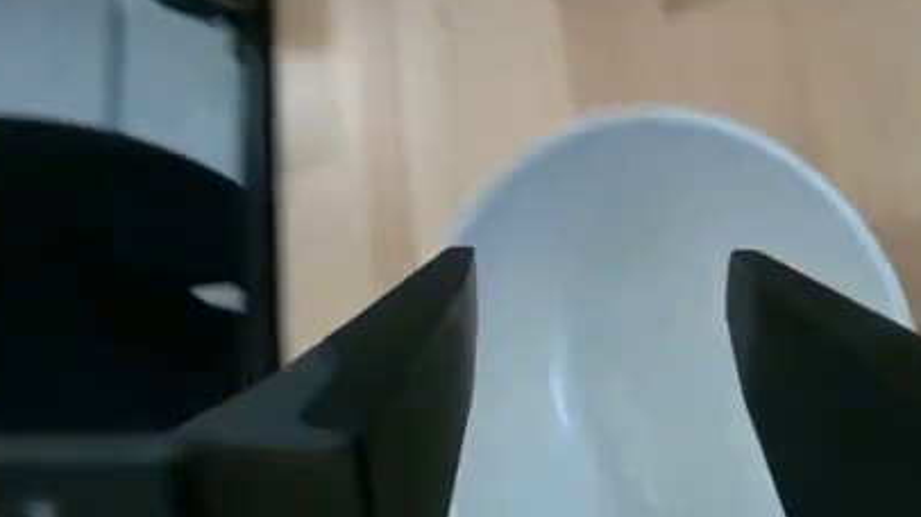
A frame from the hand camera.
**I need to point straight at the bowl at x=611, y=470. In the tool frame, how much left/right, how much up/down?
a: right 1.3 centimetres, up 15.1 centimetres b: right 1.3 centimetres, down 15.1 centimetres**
b

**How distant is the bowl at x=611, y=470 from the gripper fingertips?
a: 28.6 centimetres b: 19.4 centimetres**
b

